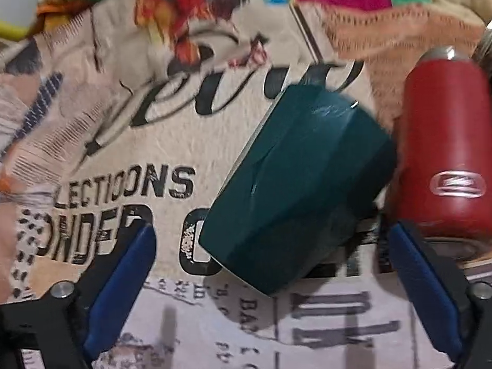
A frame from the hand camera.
Moving leftward in the image from the dark green cup, is the gripper heading toward or away from the red bottle seen at (447,150)? away from
If a sheet slid horizontally across the camera's lens and covered the dark green cup before the red bottle seen at (447,150), which side did it come in from, left or right? left
